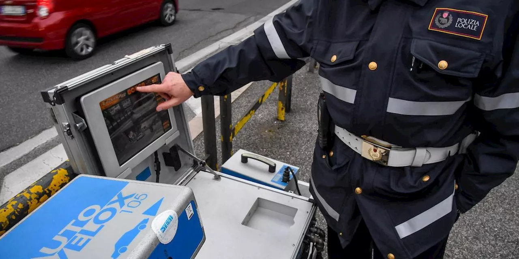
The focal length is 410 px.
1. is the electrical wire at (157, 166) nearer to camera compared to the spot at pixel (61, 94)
No
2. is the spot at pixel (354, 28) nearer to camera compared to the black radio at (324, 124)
Yes
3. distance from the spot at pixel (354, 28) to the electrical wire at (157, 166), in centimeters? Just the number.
76
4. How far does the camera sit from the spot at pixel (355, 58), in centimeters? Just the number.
108
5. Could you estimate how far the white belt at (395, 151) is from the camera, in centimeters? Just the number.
110
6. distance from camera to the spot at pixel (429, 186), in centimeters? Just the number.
115
